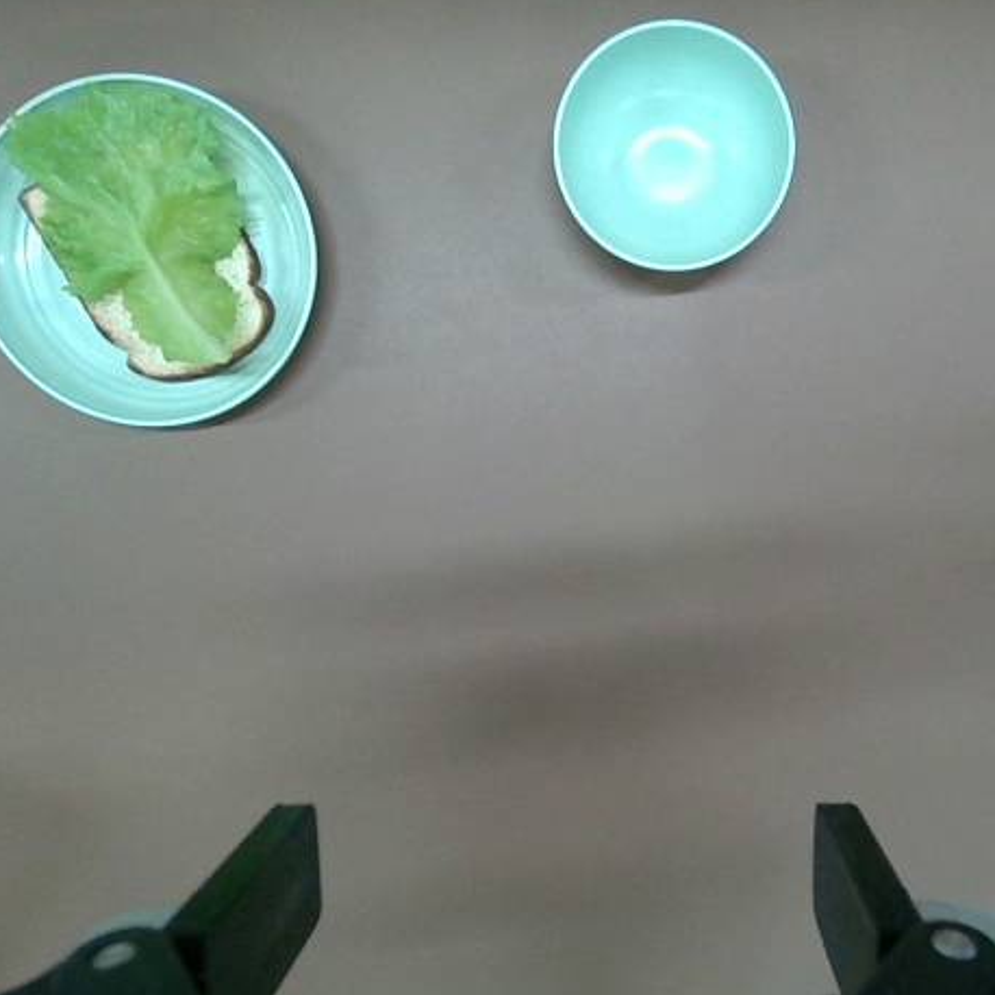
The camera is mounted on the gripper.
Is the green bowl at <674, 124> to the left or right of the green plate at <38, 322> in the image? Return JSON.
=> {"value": "right"}
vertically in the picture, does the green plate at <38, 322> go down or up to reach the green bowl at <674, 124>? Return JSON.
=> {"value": "up"}
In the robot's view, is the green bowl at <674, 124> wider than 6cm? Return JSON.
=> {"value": true}
